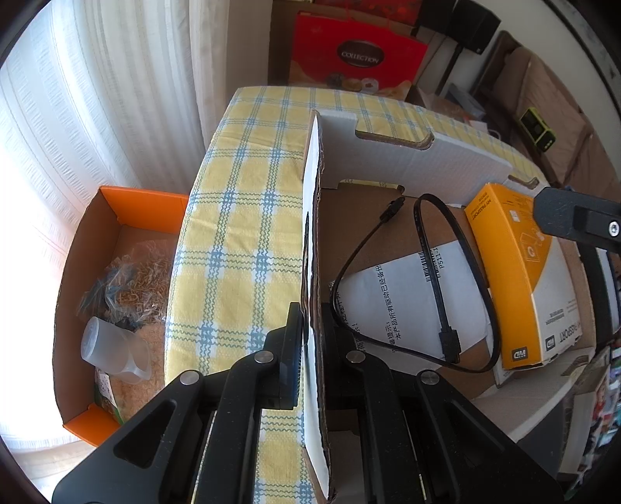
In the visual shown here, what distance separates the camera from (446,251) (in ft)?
0.485

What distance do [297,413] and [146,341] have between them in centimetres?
21.8

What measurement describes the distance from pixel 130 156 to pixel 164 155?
0.183ft

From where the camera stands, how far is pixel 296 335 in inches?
3.50

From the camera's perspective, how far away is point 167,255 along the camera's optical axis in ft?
0.881

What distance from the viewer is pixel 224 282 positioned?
0.450ft

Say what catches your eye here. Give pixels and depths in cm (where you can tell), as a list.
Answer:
- clear cup [113, 357]
- cable [435, 279]
- box [427, 155]: 13.7 cm
- white printed sheet [400, 299]: 13.2 cm
- orange bin [117, 217]: 25.6 cm

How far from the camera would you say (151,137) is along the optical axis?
0.854ft

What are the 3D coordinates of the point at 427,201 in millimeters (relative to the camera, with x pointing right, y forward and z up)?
(98, 174, 39)

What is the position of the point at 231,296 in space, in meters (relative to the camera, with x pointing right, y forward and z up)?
(-0.044, 0.134, -0.028)

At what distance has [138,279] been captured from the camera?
24.0cm

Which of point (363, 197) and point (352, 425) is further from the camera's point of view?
point (363, 197)

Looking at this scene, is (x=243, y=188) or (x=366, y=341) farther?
(x=243, y=188)

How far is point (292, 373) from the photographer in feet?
0.236

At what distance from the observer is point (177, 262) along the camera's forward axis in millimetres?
141

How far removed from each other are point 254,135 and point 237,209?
3.27 inches

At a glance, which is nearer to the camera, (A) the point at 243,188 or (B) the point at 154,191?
(A) the point at 243,188

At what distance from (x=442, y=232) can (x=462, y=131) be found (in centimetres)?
22.5
